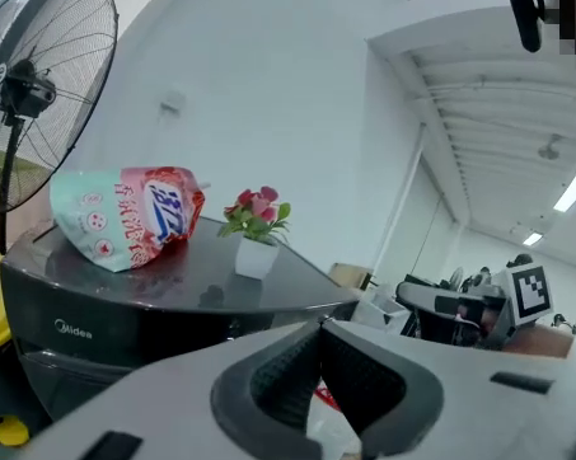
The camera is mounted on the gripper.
Camera-wise, the point at <361, 107> or the point at <402, 169>, which is closer?
point at <361, 107>

how far apart the point at <402, 169> and the point at <410, 140>
I need it in m.
0.33

which is nearer, the point at <369, 220> or the point at <462, 225>
point at <369, 220>

How far is the point at <157, 235> from where the picture was taken in m?
0.25

